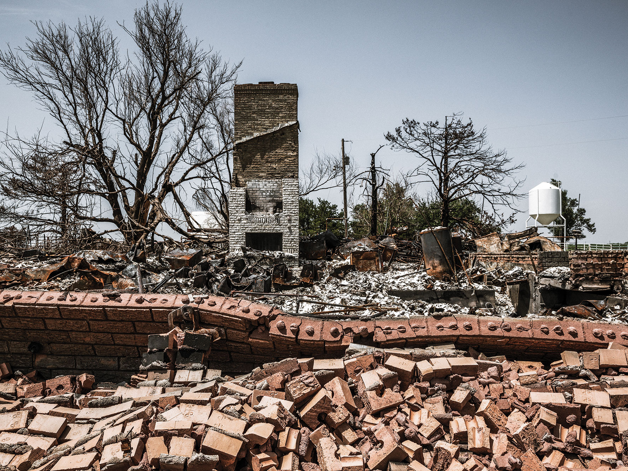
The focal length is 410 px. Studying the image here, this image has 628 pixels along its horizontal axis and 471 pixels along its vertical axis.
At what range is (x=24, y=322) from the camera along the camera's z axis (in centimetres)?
454

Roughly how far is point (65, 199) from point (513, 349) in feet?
42.6

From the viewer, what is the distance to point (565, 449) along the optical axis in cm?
308

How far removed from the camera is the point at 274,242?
543 inches

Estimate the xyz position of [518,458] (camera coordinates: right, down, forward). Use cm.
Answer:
(150, 164, 302)

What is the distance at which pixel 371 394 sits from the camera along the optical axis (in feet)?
11.1

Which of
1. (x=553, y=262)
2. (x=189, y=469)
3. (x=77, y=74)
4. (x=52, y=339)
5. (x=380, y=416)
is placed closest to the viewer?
(x=189, y=469)

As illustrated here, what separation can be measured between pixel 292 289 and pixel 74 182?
7.48 meters

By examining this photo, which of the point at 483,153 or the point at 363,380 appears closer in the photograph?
the point at 363,380

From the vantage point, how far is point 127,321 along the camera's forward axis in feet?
14.6

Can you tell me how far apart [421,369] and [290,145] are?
1189 centimetres

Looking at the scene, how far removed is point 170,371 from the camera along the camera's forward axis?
4106mm

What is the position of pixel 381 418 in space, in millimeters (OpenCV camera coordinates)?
(545, 1481, 3304)

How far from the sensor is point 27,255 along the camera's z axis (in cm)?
1120

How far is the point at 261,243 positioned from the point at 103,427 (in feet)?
34.9

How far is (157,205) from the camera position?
14.2 m

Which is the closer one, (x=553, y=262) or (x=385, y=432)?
(x=385, y=432)

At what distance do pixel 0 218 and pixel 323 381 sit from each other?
14.2m

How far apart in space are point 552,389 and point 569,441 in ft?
1.62

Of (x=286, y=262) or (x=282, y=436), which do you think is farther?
(x=286, y=262)

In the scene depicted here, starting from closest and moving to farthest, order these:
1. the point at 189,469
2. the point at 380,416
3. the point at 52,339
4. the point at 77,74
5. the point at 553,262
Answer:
the point at 189,469 → the point at 380,416 → the point at 52,339 → the point at 553,262 → the point at 77,74

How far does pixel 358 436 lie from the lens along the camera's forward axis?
10.5 ft

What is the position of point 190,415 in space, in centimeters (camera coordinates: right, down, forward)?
(-96, 140, 314)
